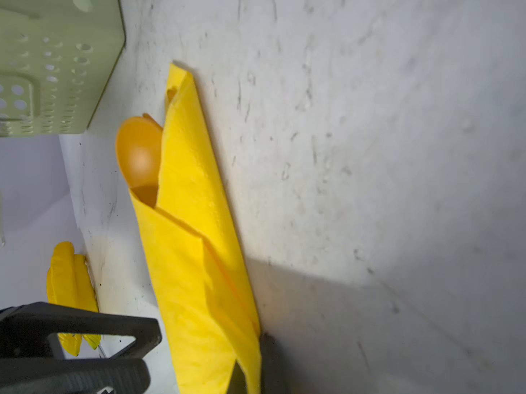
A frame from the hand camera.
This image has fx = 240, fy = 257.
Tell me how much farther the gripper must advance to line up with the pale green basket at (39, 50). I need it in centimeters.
10.9
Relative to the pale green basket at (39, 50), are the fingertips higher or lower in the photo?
lower
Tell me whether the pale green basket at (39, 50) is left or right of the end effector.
left
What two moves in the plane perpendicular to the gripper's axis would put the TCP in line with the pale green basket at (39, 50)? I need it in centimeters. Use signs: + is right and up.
[-12.6, 10.2]
